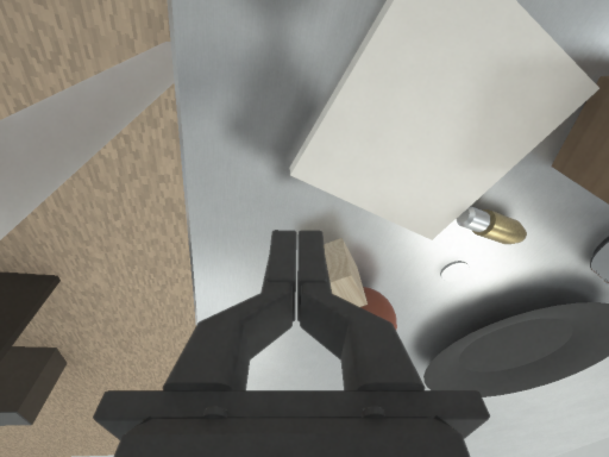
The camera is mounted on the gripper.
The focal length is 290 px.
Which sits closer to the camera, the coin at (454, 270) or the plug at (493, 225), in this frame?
The plug.
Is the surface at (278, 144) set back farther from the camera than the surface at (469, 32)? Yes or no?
Yes.
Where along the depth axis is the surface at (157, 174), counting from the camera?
109.4 centimetres.
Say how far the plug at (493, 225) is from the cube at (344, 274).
8.1 centimetres.
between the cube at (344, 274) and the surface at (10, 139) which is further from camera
The surface at (10, 139).
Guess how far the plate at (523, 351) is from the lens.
26.8 centimetres.
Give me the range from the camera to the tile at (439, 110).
11.3 centimetres.
